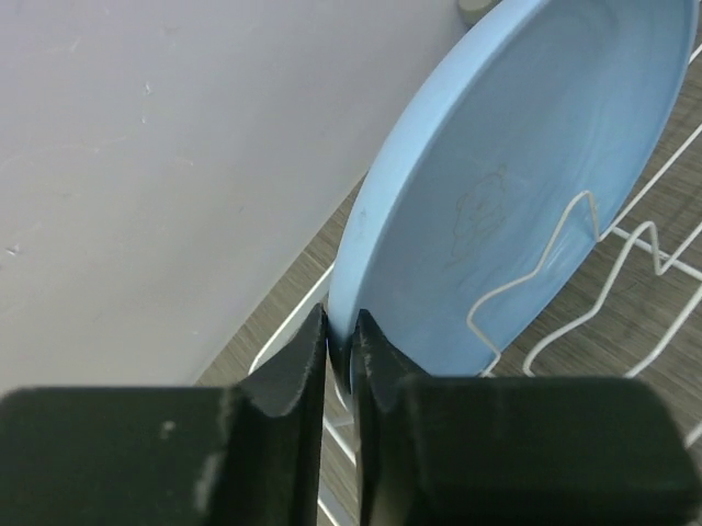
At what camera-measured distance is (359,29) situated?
29.9cm

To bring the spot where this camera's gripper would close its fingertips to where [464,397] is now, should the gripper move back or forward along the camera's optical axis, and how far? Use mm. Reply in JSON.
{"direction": "back", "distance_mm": 115}

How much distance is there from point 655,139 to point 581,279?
8.5cm

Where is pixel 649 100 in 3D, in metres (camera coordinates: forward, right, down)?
(0.189, 0.132, -0.073)

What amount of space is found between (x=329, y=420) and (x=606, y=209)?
0.22 m

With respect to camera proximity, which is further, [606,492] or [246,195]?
[246,195]

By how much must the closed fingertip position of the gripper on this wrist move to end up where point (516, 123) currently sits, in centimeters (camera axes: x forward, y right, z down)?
(1.3, 6.5, -7.2)

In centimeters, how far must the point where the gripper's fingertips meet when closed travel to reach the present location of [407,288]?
3.6

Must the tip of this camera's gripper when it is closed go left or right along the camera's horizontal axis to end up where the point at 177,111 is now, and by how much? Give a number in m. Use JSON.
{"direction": "left", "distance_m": 0.100}

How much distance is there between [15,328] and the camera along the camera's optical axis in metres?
0.26

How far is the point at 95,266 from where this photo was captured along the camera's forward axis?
0.901 feet

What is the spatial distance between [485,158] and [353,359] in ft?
0.31

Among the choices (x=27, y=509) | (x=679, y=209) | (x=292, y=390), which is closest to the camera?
(x=27, y=509)

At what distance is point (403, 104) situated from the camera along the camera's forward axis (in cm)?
36.8

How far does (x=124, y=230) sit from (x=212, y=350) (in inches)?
5.77

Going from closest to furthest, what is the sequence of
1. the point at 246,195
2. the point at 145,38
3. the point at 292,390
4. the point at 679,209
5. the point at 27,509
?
1. the point at 27,509
2. the point at 292,390
3. the point at 145,38
4. the point at 679,209
5. the point at 246,195

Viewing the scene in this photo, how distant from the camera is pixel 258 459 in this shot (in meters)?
0.05

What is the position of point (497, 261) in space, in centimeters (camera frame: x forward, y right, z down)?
(21.8, 7.4, -0.2)

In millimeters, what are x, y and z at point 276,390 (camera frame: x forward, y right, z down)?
(78, -14, 23)

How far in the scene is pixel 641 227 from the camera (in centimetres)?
24.4

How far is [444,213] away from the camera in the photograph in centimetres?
16.6

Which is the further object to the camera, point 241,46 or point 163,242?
point 163,242

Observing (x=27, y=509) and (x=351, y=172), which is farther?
(x=351, y=172)

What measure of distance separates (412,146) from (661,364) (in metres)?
0.21

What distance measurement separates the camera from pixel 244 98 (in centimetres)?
27.4

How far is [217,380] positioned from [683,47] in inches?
14.05

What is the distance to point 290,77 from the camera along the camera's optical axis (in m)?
0.29
